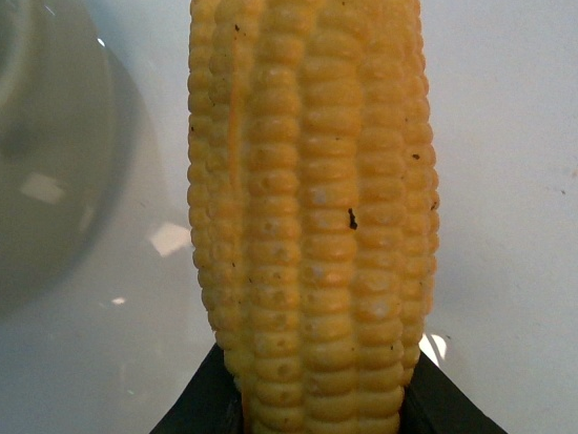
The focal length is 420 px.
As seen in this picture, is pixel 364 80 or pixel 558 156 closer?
pixel 364 80

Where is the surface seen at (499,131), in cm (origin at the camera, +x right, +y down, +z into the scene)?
(10.7, -4.3, 21.5)

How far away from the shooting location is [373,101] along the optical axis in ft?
0.225

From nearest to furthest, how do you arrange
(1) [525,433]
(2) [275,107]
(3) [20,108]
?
(2) [275,107], (3) [20,108], (1) [525,433]

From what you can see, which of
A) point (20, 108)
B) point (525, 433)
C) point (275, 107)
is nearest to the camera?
point (275, 107)

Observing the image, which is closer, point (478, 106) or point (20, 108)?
point (20, 108)

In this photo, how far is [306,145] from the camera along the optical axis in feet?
0.220

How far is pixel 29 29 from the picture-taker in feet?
0.448

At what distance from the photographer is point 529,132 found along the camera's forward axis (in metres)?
0.213

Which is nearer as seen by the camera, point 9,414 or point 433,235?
point 433,235

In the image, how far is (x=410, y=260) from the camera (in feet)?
0.237

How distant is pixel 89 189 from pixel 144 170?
3.1 centimetres

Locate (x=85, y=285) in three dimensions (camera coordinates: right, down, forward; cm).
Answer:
(-11.5, 3.9, 23.2)

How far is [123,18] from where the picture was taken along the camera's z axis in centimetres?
24.7

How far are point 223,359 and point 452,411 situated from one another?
0.039 m

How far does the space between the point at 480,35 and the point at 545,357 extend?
0.544ft

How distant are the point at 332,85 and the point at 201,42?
0.086 feet

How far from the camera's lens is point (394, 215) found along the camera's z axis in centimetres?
6.9

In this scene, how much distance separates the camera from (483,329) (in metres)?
0.205

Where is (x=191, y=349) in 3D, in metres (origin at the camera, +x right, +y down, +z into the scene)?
(-0.052, 0.071, 0.221)

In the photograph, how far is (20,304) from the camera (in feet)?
0.763

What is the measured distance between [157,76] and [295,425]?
222 mm

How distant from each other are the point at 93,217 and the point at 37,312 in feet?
0.208
